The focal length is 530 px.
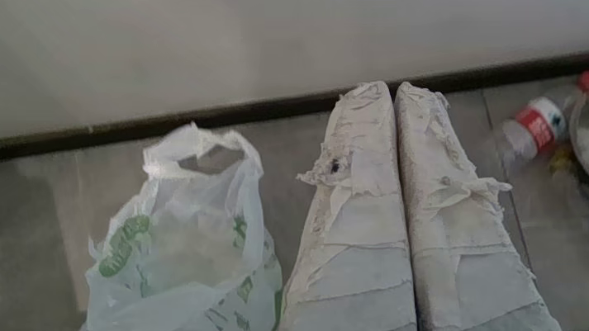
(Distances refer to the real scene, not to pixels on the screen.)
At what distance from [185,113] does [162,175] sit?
0.737ft

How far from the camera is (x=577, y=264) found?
667mm

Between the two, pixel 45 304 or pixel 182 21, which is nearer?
pixel 182 21

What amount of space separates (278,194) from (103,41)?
300 mm

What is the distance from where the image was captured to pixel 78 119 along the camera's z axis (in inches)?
31.20

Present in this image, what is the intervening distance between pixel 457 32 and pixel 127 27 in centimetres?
40.1

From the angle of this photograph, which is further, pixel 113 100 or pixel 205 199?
pixel 113 100

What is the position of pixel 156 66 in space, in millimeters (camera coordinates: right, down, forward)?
(-171, -125, 682)

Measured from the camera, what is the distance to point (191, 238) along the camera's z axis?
23.04 inches

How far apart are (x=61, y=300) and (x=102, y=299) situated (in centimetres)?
26.0

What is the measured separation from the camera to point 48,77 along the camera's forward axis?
2.251 feet

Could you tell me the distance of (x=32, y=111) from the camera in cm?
75.7

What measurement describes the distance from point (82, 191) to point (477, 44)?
0.600 metres

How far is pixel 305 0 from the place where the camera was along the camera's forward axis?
58.9cm

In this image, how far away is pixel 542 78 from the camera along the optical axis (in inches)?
30.19

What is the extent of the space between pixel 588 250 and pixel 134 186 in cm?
63.4

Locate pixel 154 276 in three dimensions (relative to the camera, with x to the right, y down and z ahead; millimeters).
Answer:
(-142, 113, 575)

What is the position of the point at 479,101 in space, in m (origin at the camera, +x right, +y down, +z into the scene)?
(0.277, -0.096, 0.770)

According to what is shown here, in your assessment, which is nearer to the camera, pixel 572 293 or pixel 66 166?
pixel 572 293

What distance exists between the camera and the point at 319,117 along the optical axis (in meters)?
0.803

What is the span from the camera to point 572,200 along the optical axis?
2.263 ft
